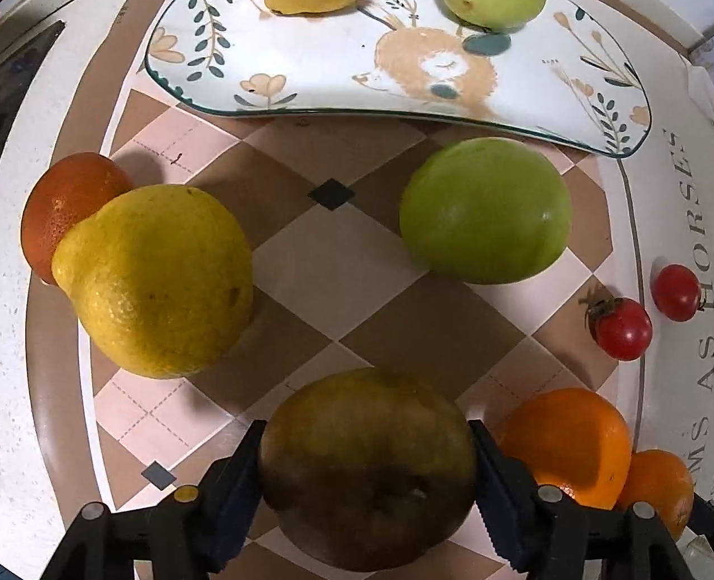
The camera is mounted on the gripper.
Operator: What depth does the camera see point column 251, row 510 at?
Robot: about 8.3 cm
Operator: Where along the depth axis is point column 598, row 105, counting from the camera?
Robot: about 14.4 cm
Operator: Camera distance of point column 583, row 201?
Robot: about 14.6 cm
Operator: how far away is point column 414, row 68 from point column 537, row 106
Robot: about 6.5 cm
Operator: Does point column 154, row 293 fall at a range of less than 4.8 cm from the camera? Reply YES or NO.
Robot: NO
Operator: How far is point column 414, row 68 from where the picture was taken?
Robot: about 14.1 cm
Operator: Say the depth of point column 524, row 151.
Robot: about 9.4 cm
